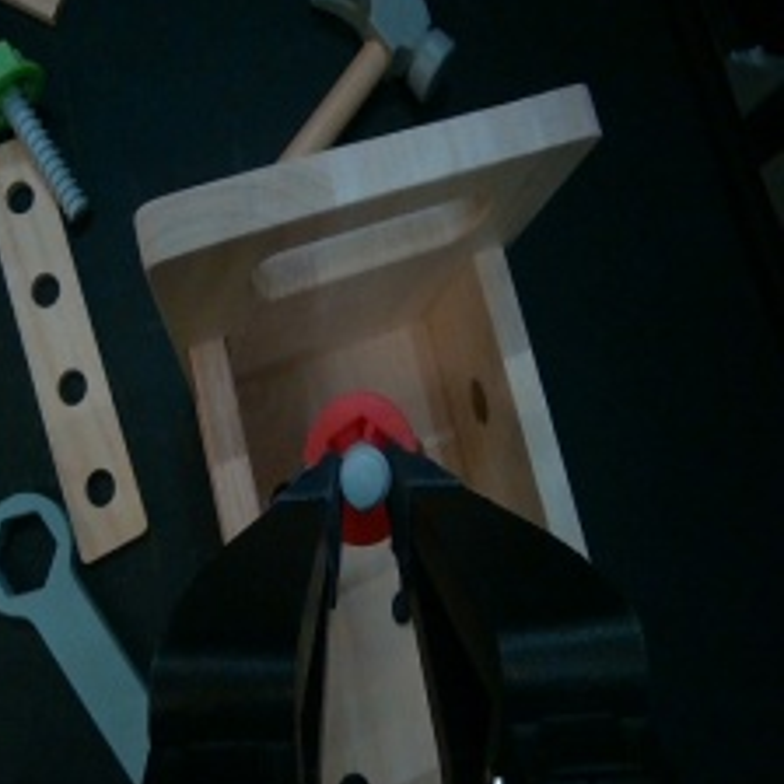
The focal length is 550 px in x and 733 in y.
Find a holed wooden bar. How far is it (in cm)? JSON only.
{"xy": [57, 316], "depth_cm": 24.4}
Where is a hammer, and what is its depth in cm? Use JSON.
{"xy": [376, 15], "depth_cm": 25.9}
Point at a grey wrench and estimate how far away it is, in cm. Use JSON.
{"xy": [47, 575], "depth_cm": 23.1}
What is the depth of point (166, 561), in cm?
23.6
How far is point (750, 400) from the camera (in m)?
0.28
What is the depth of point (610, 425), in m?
0.27
